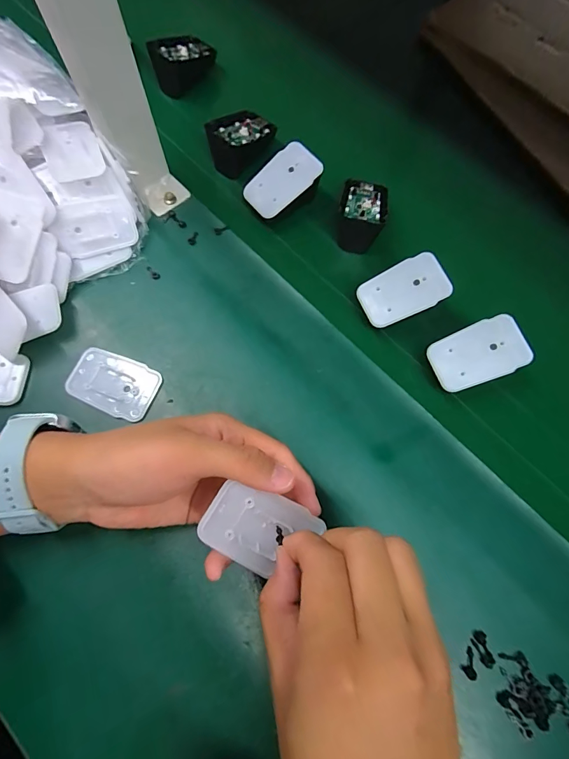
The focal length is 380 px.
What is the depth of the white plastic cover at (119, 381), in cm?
29.8
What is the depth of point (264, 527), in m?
0.210
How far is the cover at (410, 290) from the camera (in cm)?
30.8
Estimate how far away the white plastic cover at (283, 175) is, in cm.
33.8
